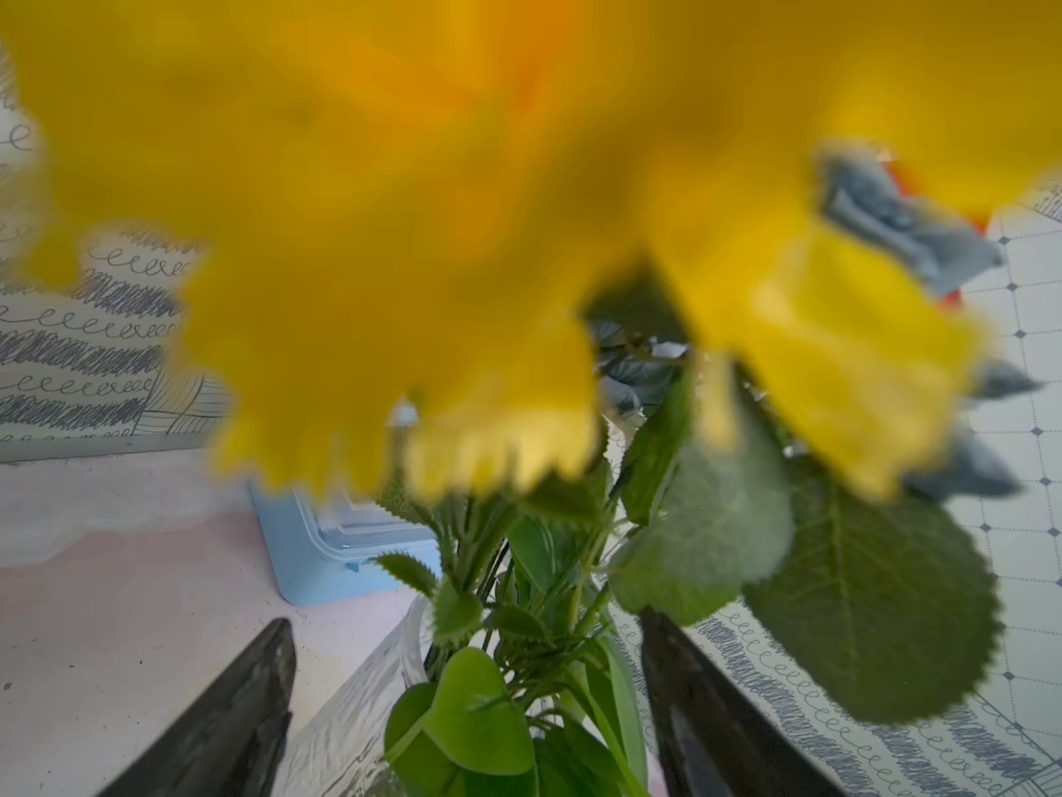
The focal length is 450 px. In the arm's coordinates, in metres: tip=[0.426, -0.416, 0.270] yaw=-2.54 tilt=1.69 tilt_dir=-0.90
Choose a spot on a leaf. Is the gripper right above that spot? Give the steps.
Leaf: at (475, 723)
Where the gripper would land: below the picture
Error right in the picture ~ 0.025 m
Error up in the picture ~ 0.015 m
Picture right, in the arm's axes = (cos(yaw), sin(yaw)) = (cos(-2.54), sin(-2.54)) = (-0.824, -0.566)
Picture up, in the arm's axes = (-sin(yaw), cos(yaw)) = (0.566, -0.824)
Move = error right * picture right + error up * picture up = 0.025 * (-0.824, -0.566) + 0.015 * (0.566, -0.824) = (-0.012, -0.027) m
Target = tip + move = (0.426, -0.416) + (-0.012, -0.027) = (0.414, -0.443) m
Length of the move = sqrt((-0.012)**2 + (-0.027)**2) = 0.030 m
Lined up (within 0.02 m)? 0.030 >= 0.02, so no
